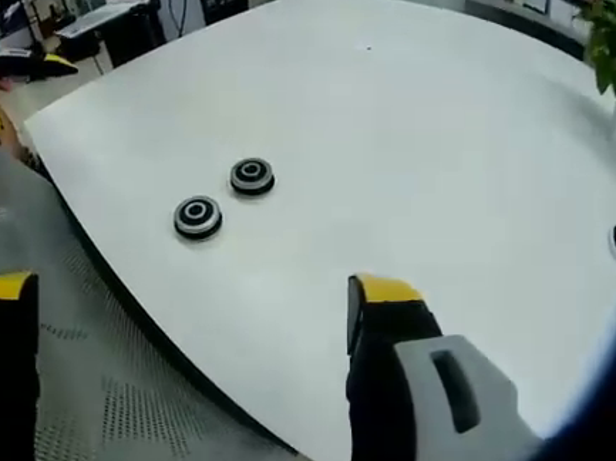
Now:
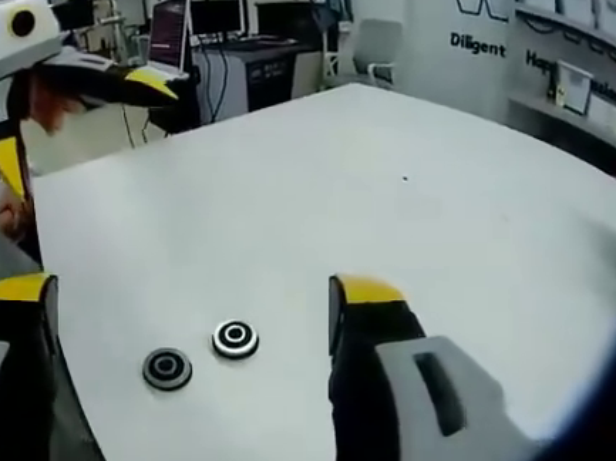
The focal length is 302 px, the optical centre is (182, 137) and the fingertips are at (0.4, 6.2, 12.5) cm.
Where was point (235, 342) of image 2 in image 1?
[252, 176]
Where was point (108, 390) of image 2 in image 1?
[145, 256]
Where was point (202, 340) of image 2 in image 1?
[220, 184]
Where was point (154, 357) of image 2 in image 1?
[183, 207]
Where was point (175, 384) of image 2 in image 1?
[207, 228]
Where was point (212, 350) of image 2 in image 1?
[231, 191]
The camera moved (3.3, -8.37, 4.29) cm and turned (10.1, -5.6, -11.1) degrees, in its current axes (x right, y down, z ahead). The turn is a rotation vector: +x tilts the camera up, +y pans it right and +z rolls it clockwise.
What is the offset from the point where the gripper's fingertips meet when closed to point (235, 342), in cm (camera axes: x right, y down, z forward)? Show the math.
Same point in image 1: (252, 176)
Lens distortion: too large to triangulate
Depth by eye ≈ 22.5 cm
Right of the camera ≈ 4.7 cm
Down from the camera ≈ 18.5 cm
Offset = (right, down, depth) - fingertips = (4.7, 18.5, 22.5) - (0.4, 6.2, 12.5) = (4.3, 12.3, 10.0) cm
Between the fingers? no
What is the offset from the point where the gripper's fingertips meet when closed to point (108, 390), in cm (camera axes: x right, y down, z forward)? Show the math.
Same point in image 1: (145, 256)
Lens distortion: too large to triangulate
Depth by eye ≈ 19.8 cm
Right of the camera ≈ -6.8 cm
Down from the camera ≈ 23.2 cm
Offset = (right, down, depth) - fingertips = (-6.8, 23.2, 19.8) - (0.4, 6.2, 12.5) = (-7.2, 17.0, 7.3) cm
Between the fingers? no
